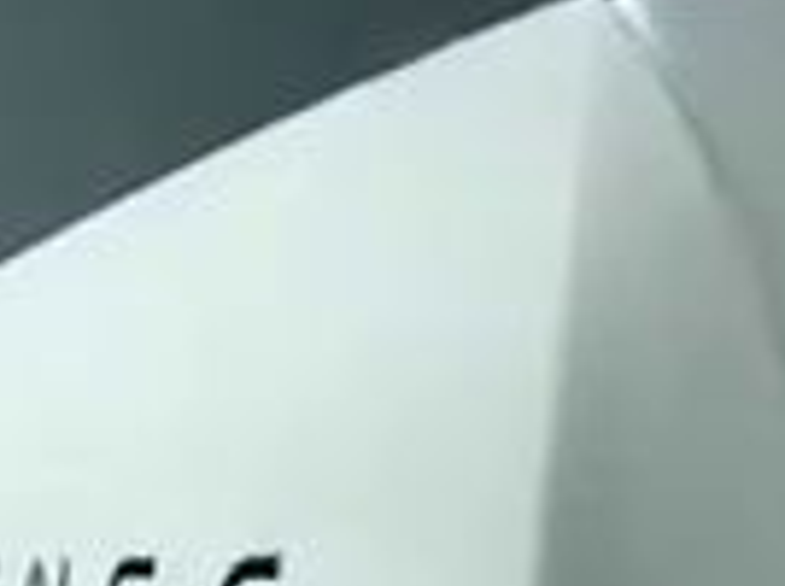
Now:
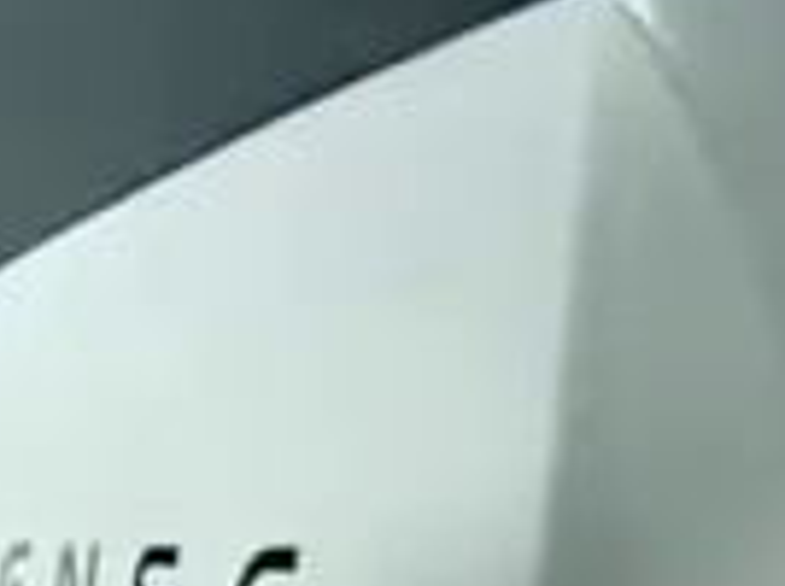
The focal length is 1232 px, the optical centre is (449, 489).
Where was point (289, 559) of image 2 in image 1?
[272, 567]
